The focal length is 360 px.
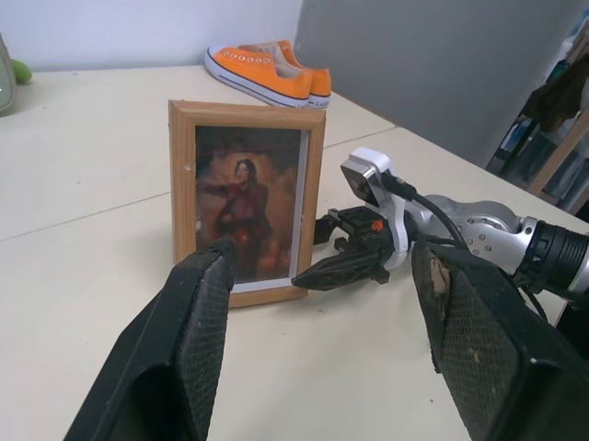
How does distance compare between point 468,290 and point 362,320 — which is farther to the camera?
point 362,320

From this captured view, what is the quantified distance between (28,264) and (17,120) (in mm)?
253

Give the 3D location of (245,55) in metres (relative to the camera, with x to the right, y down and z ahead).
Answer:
(-0.095, -0.331, 0.725)

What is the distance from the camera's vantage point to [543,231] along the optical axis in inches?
12.03

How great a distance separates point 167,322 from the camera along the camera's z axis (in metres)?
0.065

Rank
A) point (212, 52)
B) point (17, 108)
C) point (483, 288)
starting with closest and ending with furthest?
point (483, 288) → point (17, 108) → point (212, 52)

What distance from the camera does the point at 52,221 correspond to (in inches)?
13.06

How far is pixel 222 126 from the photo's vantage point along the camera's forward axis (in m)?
0.248

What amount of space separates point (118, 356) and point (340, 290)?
0.300m

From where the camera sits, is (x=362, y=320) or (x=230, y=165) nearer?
(x=230, y=165)

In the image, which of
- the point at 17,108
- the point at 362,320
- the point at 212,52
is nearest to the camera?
the point at 362,320

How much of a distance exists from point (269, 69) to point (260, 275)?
524 millimetres

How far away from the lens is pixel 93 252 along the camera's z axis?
31.6 cm

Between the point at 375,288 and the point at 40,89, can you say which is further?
the point at 40,89

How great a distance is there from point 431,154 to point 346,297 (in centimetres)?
44.7

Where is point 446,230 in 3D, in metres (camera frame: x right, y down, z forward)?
(0.138, 0.008, 0.328)

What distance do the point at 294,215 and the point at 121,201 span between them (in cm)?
19.4

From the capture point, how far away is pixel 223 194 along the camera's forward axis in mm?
267

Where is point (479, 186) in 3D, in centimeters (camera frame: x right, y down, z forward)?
(31.8, -5.9, 62.4)

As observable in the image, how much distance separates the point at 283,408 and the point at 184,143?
0.615ft

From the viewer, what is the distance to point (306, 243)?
303mm

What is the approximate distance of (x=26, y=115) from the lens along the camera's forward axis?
460 mm

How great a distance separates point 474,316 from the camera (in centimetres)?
6.9
